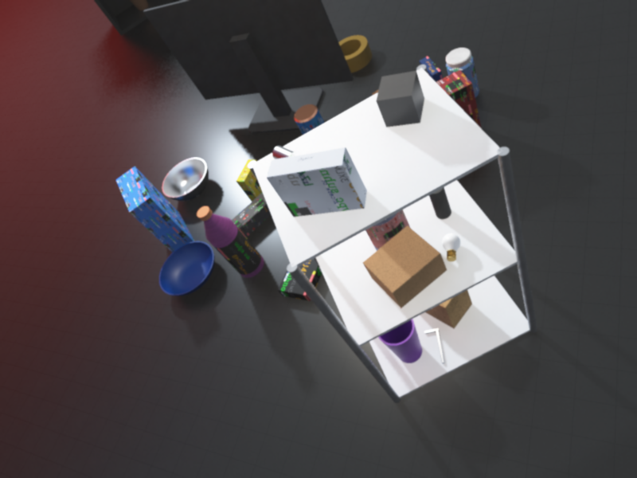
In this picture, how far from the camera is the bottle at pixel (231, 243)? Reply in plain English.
The camera sees the bottle at pixel (231, 243) at a depth of 1161 millimetres.
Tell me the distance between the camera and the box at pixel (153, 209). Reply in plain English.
Seen from the camera, the box at pixel (153, 209) lies at a depth of 1277 millimetres.
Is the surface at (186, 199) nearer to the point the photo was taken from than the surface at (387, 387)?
No
